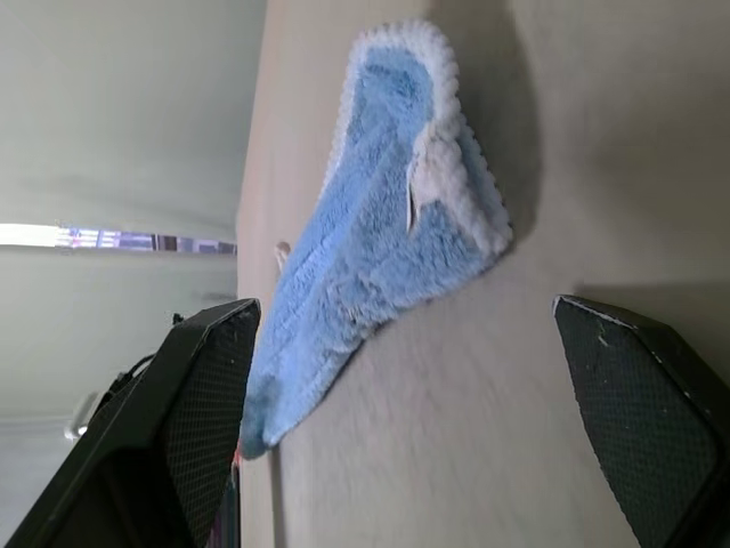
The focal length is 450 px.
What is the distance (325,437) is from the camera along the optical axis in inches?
11.22

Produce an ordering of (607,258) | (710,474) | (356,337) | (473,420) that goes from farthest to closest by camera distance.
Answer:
(356,337) > (473,420) > (607,258) > (710,474)

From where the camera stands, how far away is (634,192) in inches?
3.52

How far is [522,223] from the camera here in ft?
0.377

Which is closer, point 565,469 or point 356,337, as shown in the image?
point 565,469

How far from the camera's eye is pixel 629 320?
0.252ft

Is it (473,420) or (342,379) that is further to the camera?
(342,379)

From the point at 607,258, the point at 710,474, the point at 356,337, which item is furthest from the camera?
the point at 356,337

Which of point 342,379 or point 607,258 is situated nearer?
point 607,258

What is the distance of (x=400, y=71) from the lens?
0.152 m

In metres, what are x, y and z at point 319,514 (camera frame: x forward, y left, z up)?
(0.300, 0.030, -0.162)

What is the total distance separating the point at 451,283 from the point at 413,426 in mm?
70

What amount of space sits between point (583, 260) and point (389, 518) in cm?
15.2

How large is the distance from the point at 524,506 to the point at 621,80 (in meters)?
0.104

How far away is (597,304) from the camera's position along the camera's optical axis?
0.304 feet

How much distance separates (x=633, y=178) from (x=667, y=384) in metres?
0.044

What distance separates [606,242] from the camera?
3.75 inches

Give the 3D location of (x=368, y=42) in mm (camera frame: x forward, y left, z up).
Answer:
(163, -2, 84)

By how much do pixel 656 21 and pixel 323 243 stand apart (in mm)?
170

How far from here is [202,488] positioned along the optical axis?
0.224 feet

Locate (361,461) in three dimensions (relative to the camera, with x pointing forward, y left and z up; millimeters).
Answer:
(228, 1, -96)

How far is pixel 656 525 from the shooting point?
2.66 inches

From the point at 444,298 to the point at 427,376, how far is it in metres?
0.032
